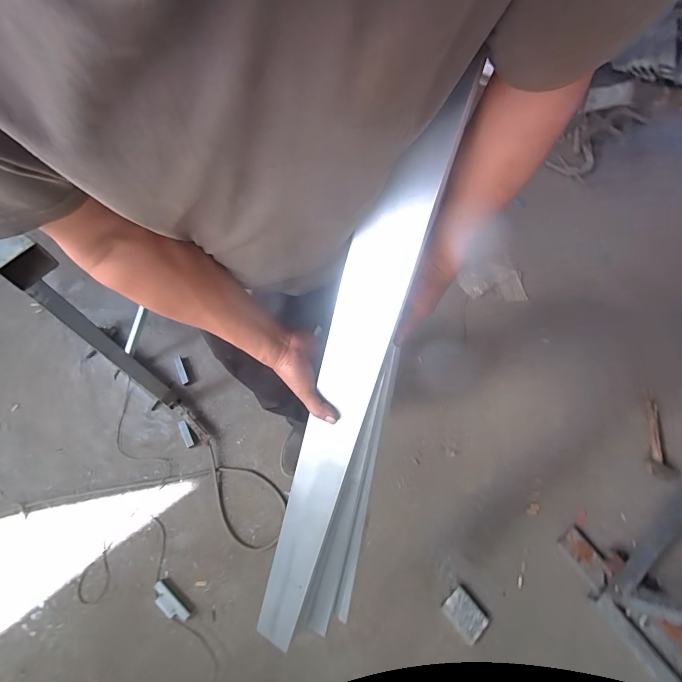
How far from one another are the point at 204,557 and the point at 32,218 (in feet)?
3.867

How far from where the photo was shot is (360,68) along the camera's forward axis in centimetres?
19.6

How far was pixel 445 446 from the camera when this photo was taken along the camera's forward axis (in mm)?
1291

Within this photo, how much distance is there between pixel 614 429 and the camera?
149.6cm

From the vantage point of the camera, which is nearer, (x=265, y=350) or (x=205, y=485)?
(x=265, y=350)

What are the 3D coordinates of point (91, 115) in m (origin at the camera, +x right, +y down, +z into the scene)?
(-0.124, -0.112, 0.171)

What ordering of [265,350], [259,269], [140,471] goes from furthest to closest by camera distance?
[140,471] > [265,350] > [259,269]

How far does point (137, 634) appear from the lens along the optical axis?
102.2 centimetres

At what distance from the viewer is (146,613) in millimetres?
1042

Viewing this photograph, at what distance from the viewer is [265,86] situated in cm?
18.8

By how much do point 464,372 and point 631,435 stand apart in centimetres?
73.9

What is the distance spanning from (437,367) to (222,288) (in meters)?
1.181

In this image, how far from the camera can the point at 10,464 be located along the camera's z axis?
1.246 m

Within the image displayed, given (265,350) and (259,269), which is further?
(265,350)

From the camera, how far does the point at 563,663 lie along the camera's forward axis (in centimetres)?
101.8

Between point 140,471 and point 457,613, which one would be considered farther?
point 140,471

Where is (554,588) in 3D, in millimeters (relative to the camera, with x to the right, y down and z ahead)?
(699, 812, 1128)

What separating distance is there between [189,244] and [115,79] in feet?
0.805

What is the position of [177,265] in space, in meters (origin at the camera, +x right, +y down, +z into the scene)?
(-0.182, -0.084, 0.383)

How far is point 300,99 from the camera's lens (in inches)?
7.99

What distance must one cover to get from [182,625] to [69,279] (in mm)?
1428

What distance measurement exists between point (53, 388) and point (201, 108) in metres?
1.660

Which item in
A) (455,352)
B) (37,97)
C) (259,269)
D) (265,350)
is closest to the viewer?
(37,97)
